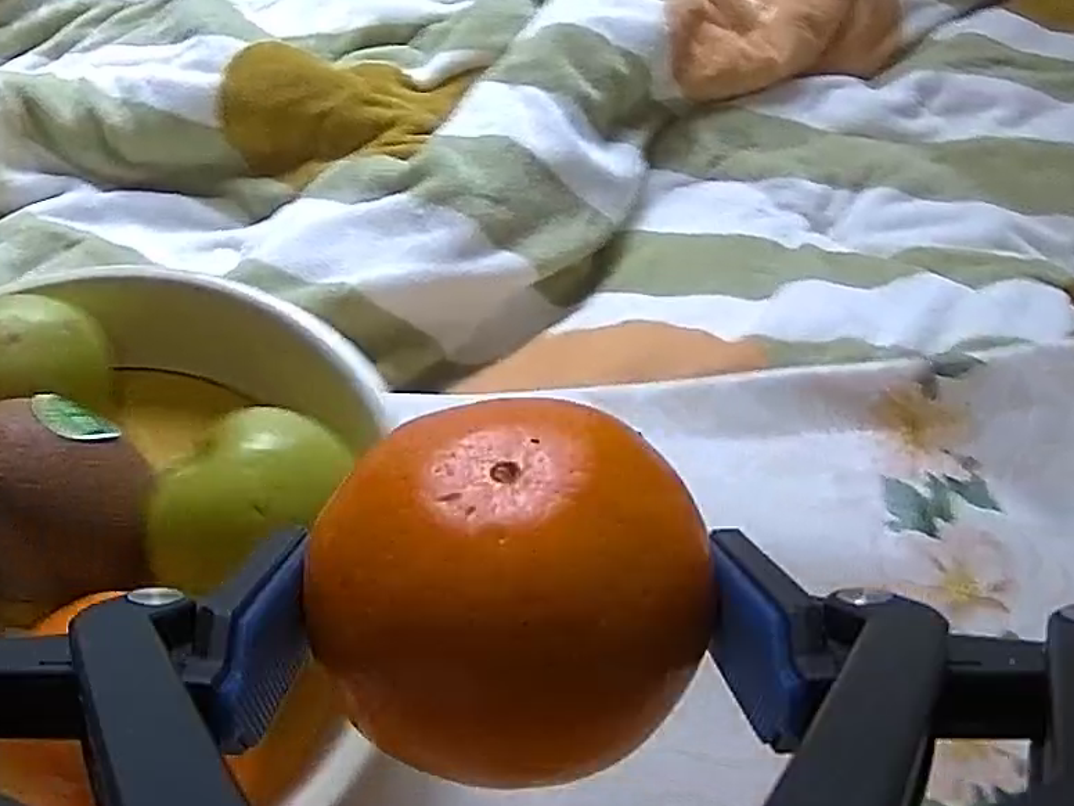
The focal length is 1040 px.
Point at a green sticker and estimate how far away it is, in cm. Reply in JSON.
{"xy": [75, 423], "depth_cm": 22.1}
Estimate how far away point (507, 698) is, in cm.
10.9
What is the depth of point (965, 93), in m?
0.688
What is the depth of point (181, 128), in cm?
64.1
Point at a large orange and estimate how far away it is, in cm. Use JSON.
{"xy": [505, 574], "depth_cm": 11.0}
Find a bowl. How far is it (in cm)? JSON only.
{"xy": [176, 330], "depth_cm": 28.6}
